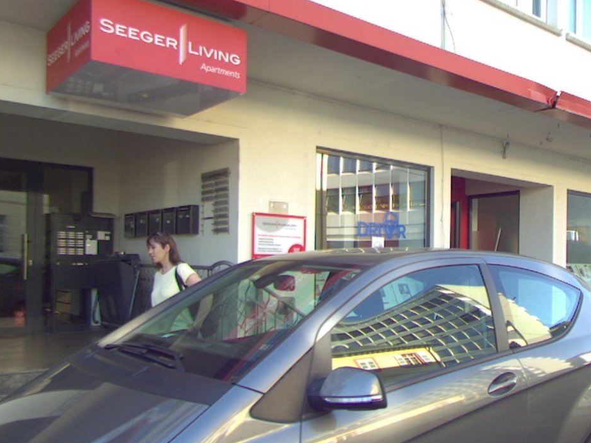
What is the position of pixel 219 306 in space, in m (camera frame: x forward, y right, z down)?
(2.99, -0.35, 0.38)

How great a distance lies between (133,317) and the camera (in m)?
3.42

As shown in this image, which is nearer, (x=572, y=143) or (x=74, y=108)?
(x=74, y=108)

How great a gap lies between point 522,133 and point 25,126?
7010 mm

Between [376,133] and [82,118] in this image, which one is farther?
[376,133]

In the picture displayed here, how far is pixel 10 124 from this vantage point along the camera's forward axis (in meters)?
9.04

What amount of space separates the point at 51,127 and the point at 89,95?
3769 millimetres

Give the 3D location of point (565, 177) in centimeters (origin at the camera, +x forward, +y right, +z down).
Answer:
(1038, 461, -74)

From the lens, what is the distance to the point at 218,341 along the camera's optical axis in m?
3.85

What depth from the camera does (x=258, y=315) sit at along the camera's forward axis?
2.66 m

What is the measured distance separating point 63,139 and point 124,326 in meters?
6.64

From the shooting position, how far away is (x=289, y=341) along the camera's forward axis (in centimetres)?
396

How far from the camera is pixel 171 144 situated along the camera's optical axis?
8.24 m

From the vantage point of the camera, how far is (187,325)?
119 inches

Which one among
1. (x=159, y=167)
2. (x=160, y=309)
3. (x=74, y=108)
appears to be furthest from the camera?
(x=159, y=167)

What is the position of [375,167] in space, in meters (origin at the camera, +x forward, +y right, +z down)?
(9.63, 1.23, -0.79)

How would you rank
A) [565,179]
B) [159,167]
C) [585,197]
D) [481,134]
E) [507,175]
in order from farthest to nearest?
[585,197]
[565,179]
[507,175]
[481,134]
[159,167]

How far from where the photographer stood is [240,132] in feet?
22.4

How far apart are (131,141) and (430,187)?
428 centimetres

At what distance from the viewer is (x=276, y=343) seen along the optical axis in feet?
12.9

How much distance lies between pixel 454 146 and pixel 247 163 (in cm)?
334

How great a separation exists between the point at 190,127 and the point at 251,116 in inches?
27.6
